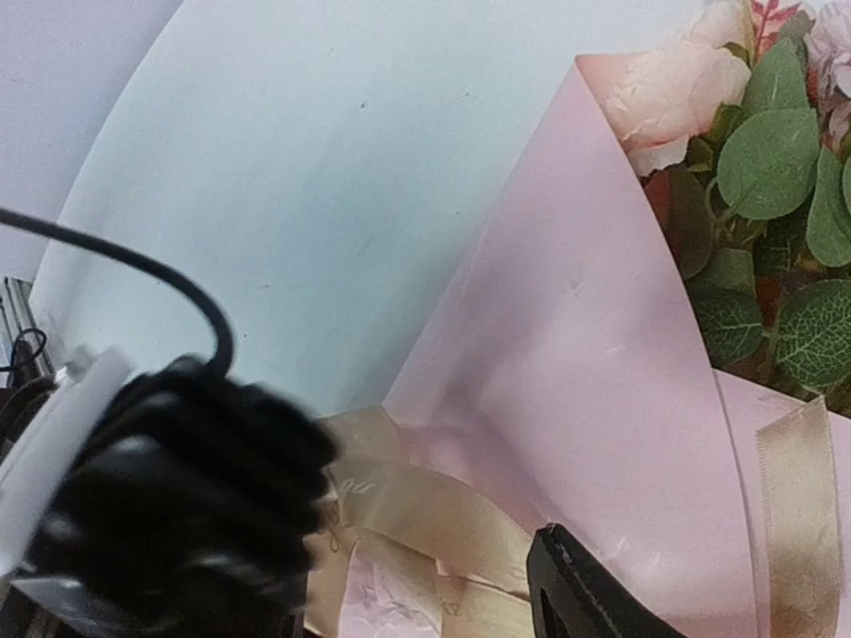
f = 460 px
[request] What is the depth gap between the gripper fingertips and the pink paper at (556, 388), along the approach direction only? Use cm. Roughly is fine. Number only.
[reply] 5
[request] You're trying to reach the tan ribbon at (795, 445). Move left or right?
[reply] right
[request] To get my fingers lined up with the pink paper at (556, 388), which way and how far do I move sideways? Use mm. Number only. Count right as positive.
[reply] +42
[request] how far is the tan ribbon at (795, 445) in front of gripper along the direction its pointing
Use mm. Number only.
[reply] 13
